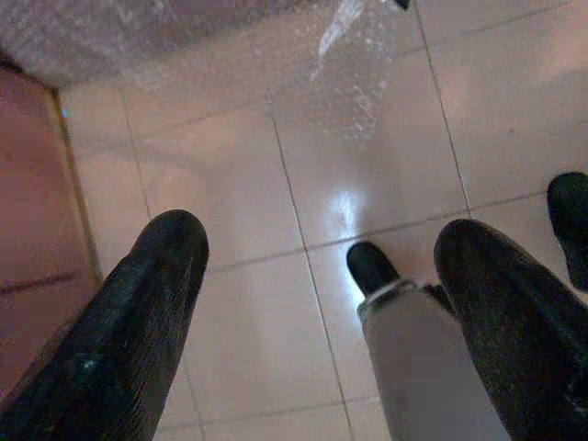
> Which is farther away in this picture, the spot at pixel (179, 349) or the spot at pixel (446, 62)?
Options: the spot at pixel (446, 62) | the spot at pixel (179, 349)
the spot at pixel (446, 62)
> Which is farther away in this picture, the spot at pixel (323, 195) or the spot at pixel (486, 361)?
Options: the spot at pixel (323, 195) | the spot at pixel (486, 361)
the spot at pixel (323, 195)
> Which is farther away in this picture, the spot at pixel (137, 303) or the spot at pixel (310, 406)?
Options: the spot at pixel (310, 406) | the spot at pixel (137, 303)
the spot at pixel (310, 406)
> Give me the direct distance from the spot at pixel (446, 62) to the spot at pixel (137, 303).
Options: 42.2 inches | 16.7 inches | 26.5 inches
26.5 inches
